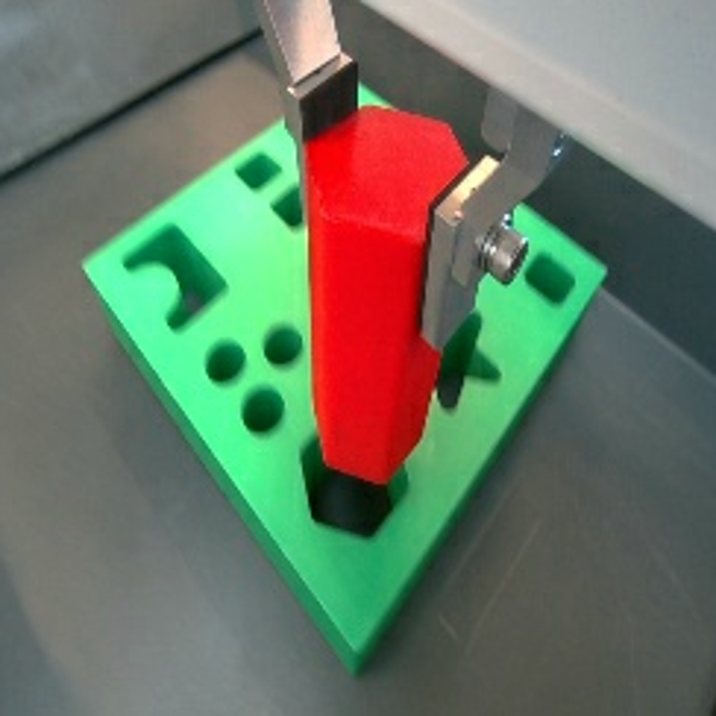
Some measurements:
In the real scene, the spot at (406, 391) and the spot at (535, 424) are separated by 17 cm, point to point.
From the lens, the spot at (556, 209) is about 35 cm away.
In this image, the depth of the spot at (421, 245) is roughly 12 cm.
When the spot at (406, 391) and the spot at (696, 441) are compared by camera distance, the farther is the spot at (696, 441).
